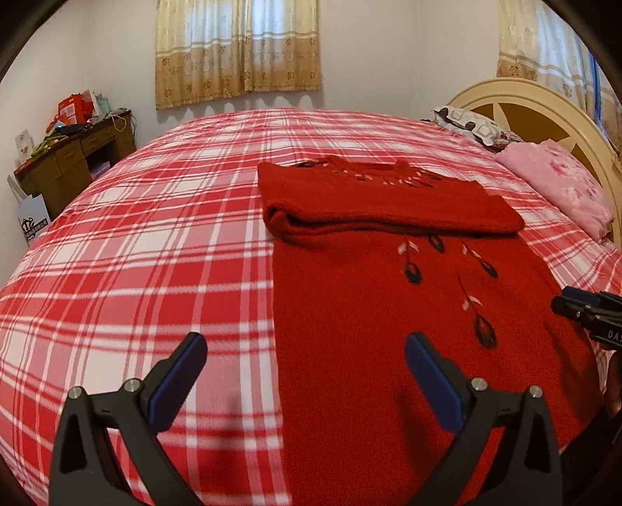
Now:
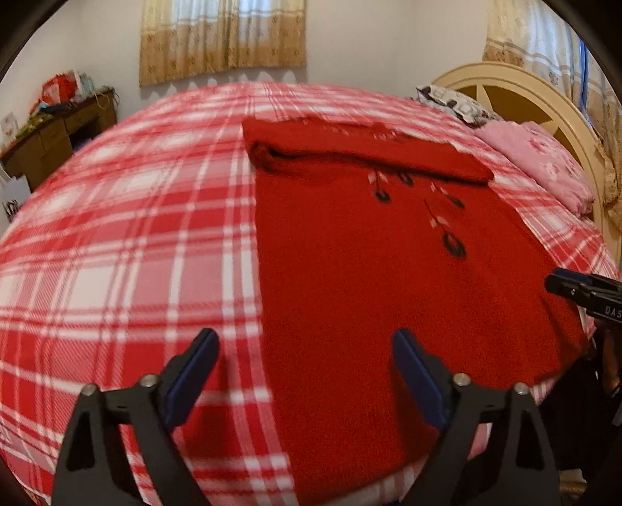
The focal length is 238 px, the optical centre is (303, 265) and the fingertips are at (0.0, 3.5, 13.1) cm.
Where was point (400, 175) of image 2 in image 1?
[431, 239]
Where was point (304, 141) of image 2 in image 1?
[328, 201]
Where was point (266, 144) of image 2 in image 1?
[285, 209]
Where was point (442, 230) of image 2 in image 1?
[474, 313]
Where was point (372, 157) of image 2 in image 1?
[402, 220]
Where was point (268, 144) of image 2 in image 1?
[287, 209]
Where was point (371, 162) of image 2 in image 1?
[401, 226]
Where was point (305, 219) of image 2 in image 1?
[328, 313]
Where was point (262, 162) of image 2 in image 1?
[280, 231]
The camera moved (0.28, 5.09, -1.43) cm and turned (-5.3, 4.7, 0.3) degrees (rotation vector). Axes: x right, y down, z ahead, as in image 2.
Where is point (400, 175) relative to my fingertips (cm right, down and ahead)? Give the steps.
In image 1: (431, 239)
Lens distortion: too large to triangulate
Depth ≈ 23.0 cm
Right of the camera ≈ 10.5 cm
Down from the camera ≈ -9.7 cm
Offset = (right, down, depth) − fingertips = (10.5, -9.7, 23.0) − (0.0, 3.5, 13.1) = (10.5, -13.2, 9.9) cm
Between the fingers? no
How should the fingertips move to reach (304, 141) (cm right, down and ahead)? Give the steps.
In image 1: (328, 201)
Lens distortion: too large to triangulate
Depth ≈ 23.7 cm
Right of the camera ≈ 0.2 cm
Down from the camera ≈ -13.7 cm
Offset = (right, down, depth) − fingertips = (0.2, -13.7, 23.7) − (0.0, 3.5, 13.1) = (0.2, -17.2, 10.6) cm
Between the fingers? no
